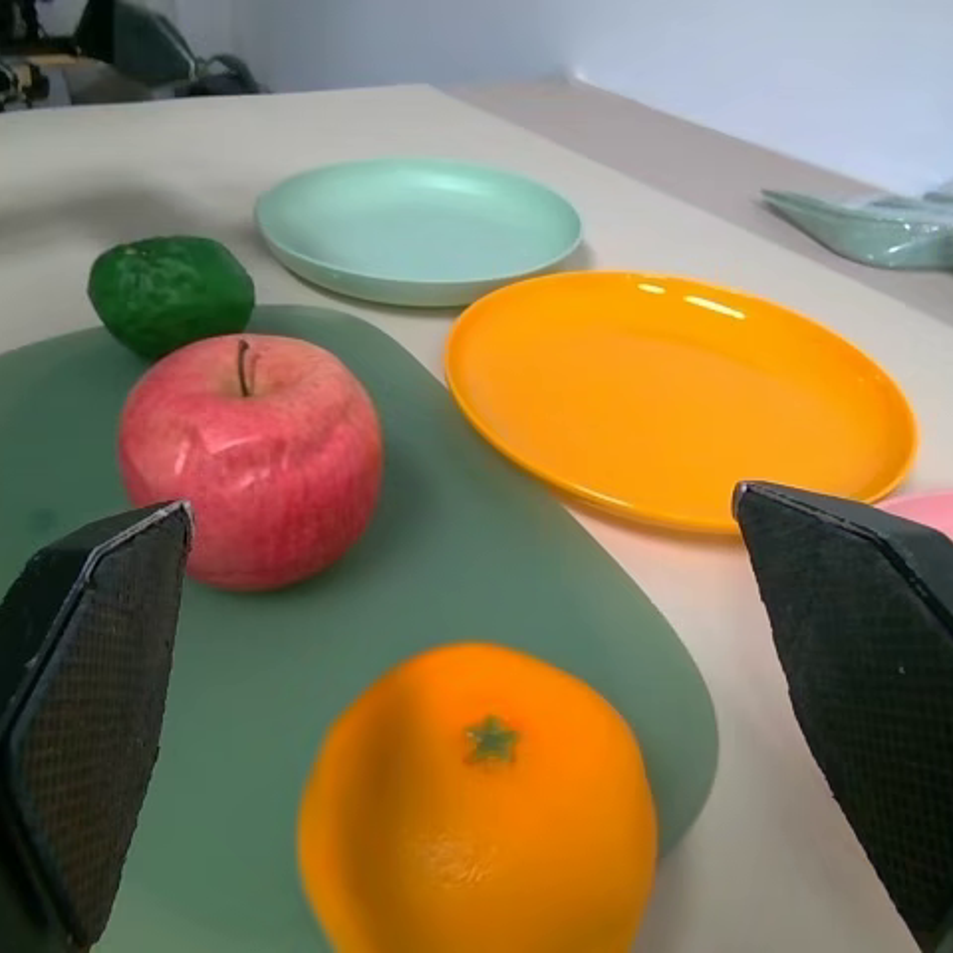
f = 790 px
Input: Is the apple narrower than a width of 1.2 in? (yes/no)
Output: no
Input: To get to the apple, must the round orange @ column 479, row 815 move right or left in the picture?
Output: left
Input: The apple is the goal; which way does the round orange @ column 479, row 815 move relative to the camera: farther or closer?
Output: farther
